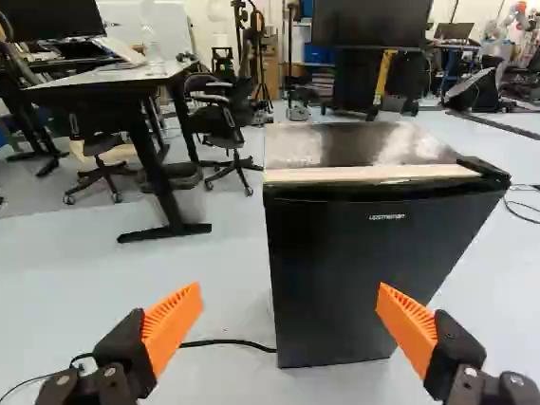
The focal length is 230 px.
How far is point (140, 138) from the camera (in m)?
0.864
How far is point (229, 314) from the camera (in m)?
0.999
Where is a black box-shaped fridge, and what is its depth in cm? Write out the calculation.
Pixel: (377, 275)
Endpoints: (267, 248), (477, 235)
Size in the image = √((477 - 267)² + (248 - 235)²) = 210 px
Actual size ≈ 45.8 cm
Depth = focal length × actual size / size in the image = 230 × 45.8 / 210 = 50.2 cm
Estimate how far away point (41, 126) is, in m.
2.049
